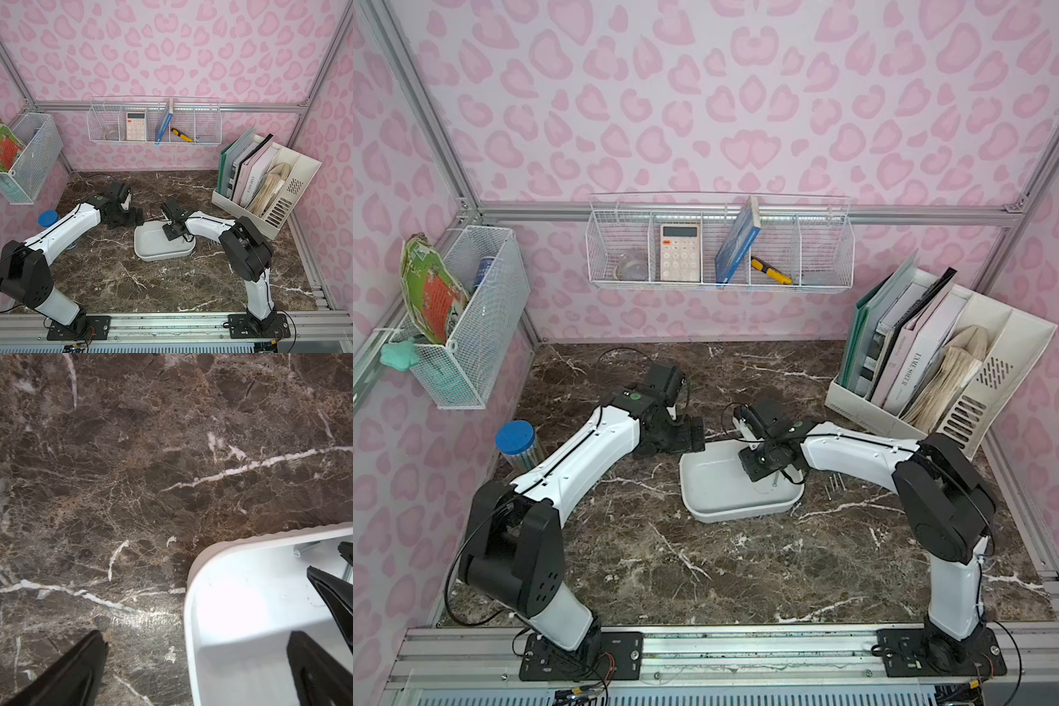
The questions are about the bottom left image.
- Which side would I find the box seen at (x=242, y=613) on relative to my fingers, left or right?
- right
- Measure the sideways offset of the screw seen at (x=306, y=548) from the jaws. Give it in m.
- right 0.126m
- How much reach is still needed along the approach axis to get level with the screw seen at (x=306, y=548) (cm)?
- 13.2cm
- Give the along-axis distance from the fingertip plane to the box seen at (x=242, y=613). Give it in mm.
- 98mm
